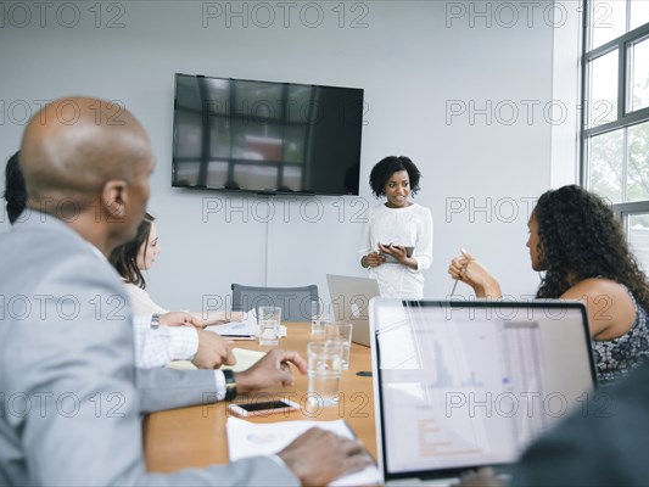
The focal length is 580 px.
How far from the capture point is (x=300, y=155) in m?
4.48

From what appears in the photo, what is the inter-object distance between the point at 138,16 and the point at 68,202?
3.92m

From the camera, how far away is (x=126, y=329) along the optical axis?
2.54ft

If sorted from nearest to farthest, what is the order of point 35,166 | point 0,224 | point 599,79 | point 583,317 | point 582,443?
point 582,443
point 35,166
point 583,317
point 0,224
point 599,79

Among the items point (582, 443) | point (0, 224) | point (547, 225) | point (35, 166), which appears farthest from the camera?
point (0, 224)

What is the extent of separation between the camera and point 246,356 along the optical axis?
1.75 m

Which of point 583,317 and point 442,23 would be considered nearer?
point 583,317

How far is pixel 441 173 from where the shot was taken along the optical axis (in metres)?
4.85

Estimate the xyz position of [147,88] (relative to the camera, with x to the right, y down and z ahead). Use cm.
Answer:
(-131, -115, 433)

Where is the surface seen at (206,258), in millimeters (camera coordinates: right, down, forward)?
(-891, 115, 4402)

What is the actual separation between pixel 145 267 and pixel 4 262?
170cm

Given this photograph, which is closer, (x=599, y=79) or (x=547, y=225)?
(x=547, y=225)

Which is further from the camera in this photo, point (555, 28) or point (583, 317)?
point (555, 28)

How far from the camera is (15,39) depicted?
4.18 m

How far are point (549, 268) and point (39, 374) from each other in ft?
5.58

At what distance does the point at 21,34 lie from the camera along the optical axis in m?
4.19

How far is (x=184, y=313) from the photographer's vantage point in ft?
7.28

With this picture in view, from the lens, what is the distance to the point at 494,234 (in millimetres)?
4941

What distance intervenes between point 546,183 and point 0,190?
14.2ft

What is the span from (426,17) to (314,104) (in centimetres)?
128

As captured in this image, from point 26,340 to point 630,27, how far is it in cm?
524

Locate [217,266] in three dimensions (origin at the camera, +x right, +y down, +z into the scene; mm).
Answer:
(-812, 171, 4422)

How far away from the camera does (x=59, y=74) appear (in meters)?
4.22
